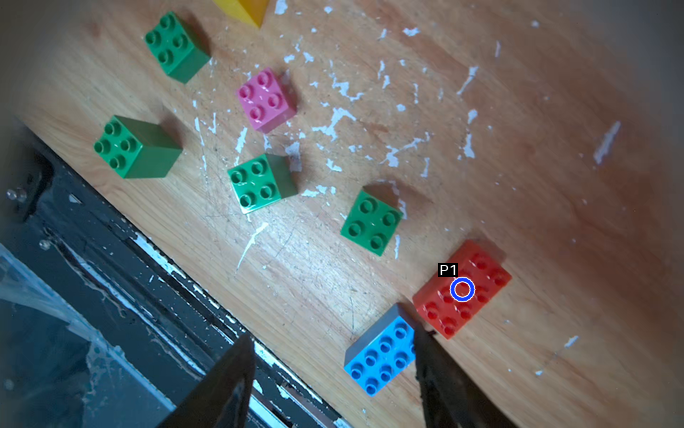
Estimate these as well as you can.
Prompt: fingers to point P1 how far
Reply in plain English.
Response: It's 118 mm.

